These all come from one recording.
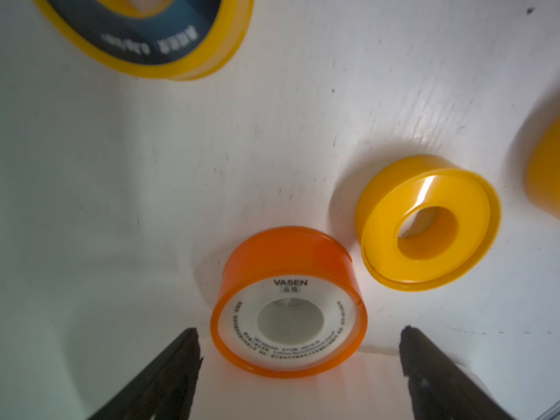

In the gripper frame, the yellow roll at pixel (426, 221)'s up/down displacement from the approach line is 0.031 m up.
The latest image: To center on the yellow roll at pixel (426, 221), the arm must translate right.
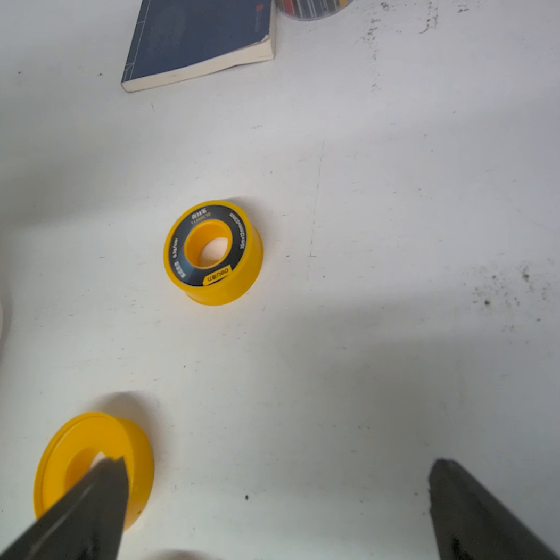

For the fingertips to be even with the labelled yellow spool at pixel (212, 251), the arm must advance 0.135 m.
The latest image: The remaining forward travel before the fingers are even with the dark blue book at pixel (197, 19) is 0.290 m.
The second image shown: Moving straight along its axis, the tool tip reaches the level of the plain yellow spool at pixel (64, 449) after 0.064 m.
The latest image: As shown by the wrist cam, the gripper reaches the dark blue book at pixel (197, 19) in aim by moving up.
